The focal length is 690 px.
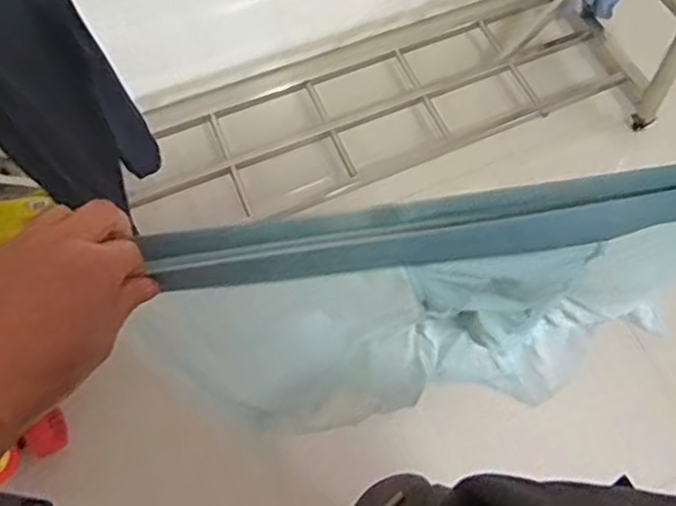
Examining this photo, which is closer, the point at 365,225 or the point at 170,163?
the point at 365,225

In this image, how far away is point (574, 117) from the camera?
5.536 feet

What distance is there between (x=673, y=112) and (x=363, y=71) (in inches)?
31.63

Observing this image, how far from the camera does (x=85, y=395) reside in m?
1.467

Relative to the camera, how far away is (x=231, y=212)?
64.63 inches

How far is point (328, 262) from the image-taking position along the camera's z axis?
41.6 centimetres

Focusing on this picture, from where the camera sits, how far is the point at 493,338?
0.499m

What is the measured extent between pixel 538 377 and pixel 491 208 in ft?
0.983

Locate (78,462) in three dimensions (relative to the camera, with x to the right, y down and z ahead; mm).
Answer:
(-484, 383, 1439)

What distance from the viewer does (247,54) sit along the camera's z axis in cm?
169.2

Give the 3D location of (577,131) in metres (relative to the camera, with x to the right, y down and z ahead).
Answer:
(0.608, -0.311, 1.660)

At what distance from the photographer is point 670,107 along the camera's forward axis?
1607mm

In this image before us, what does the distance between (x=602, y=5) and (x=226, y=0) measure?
0.957 metres

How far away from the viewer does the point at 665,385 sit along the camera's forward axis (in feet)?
4.879

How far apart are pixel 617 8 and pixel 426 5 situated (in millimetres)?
508

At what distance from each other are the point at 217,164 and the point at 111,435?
60.0 centimetres

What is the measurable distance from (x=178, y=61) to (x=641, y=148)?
115.2 centimetres

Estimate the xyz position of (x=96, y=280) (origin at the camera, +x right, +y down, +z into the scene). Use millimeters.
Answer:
(-112, 10, 341)

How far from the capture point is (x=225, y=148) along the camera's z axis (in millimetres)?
1648
